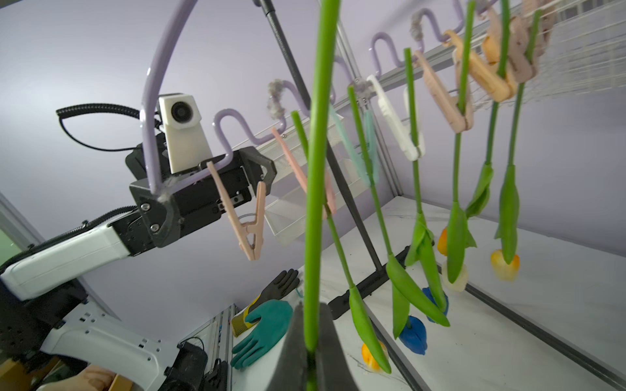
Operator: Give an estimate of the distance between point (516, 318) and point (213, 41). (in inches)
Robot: Approx. 34.9 inches.
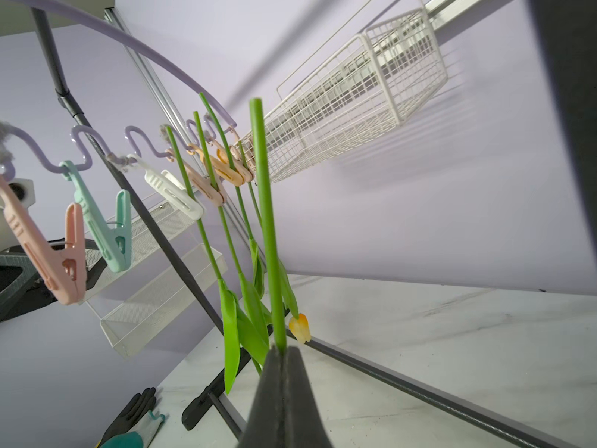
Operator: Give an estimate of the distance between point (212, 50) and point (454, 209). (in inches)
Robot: Approx. 23.4 inches.
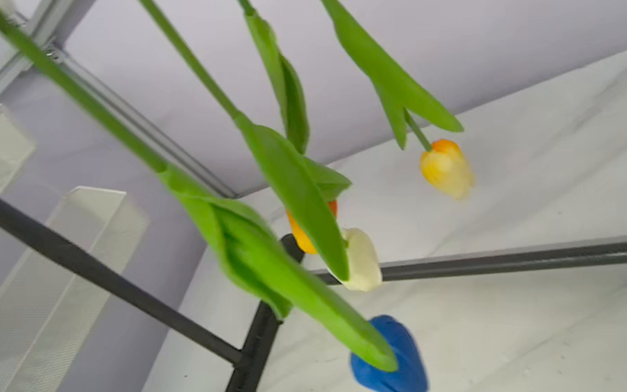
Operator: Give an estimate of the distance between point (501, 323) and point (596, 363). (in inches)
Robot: Approx. 2.8 inches.
